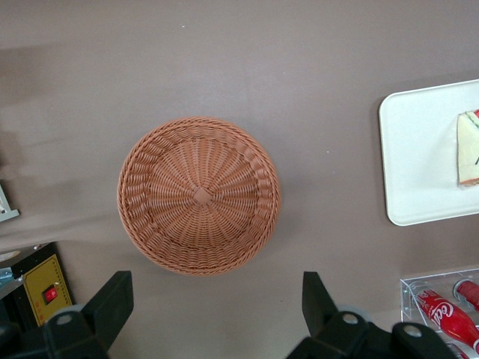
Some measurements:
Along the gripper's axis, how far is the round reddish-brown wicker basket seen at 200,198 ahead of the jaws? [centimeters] 40.2 cm
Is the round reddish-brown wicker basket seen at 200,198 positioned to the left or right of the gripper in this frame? left
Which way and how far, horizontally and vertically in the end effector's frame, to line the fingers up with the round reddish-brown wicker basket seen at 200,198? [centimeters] left: 6.6 cm, down: 4.4 cm
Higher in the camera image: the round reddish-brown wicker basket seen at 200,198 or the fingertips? the round reddish-brown wicker basket seen at 200,198
